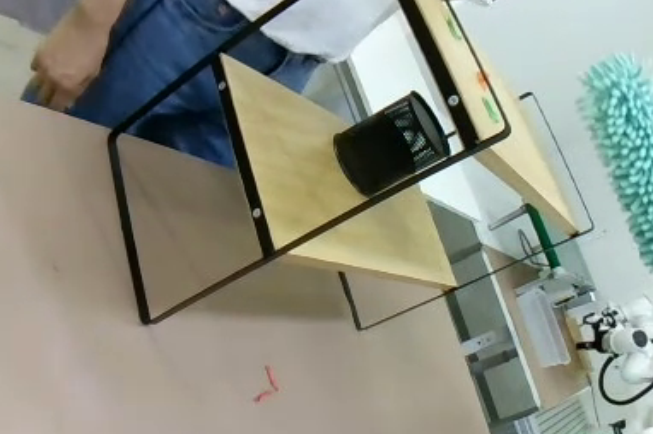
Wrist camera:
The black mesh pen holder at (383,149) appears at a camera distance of 65.2cm.
